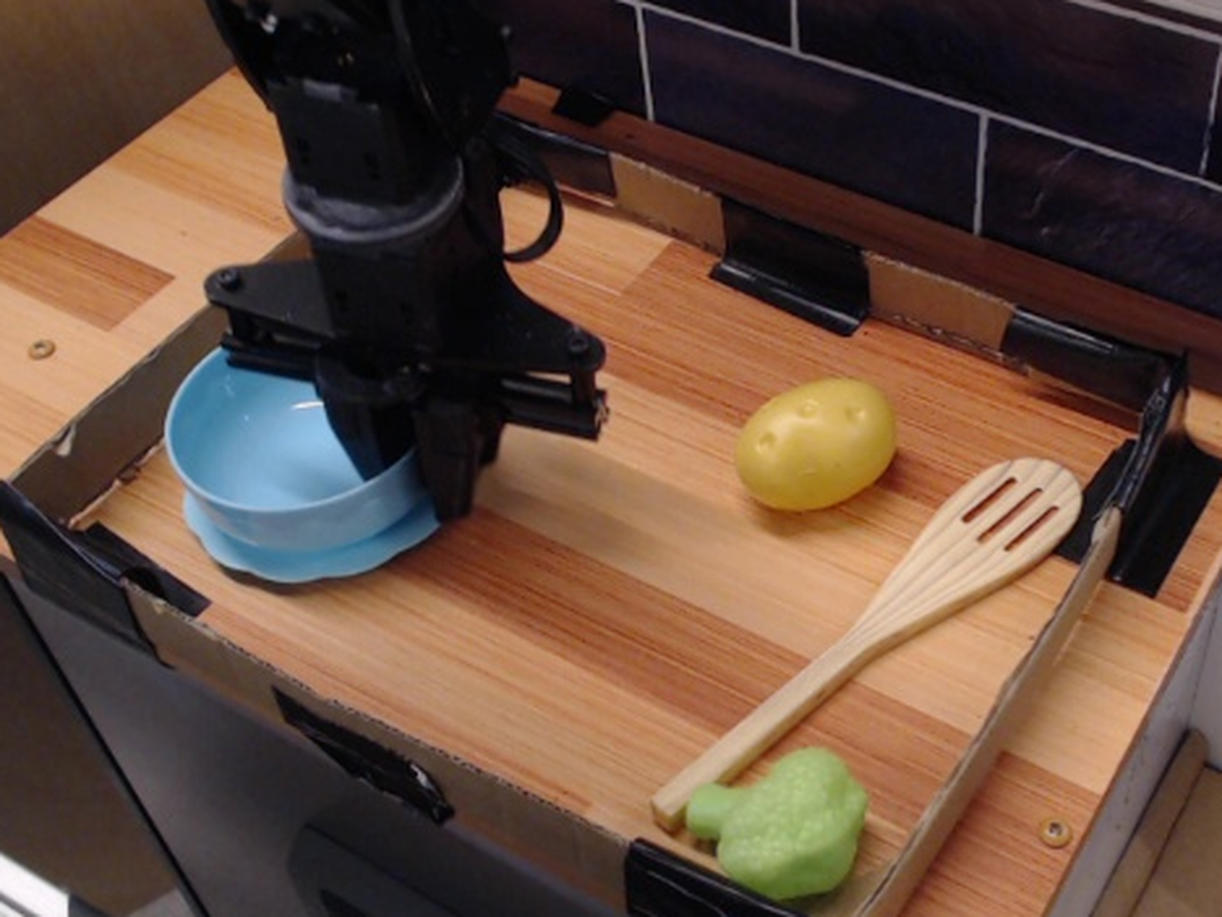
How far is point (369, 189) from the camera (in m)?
0.35
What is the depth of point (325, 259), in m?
0.37
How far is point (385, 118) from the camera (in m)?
0.33
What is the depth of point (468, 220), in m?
0.39
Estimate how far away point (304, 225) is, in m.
0.35
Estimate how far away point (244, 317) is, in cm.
40.6
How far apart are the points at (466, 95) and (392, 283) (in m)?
0.05
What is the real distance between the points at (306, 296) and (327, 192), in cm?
5.4
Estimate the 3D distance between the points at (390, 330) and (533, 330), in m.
0.04
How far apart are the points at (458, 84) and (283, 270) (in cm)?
9.3
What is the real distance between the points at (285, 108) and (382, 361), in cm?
7.4
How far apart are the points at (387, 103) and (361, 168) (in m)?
0.02
